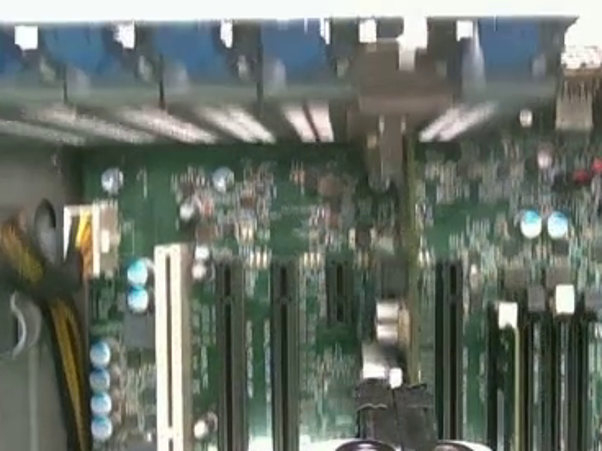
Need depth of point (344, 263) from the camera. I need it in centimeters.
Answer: 23.9 cm
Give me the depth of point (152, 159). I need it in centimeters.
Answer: 24.6 cm
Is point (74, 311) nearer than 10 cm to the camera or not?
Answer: No
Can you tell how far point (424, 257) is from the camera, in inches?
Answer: 9.4 in
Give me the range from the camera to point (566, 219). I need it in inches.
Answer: 9.1 in
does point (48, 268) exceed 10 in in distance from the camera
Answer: No
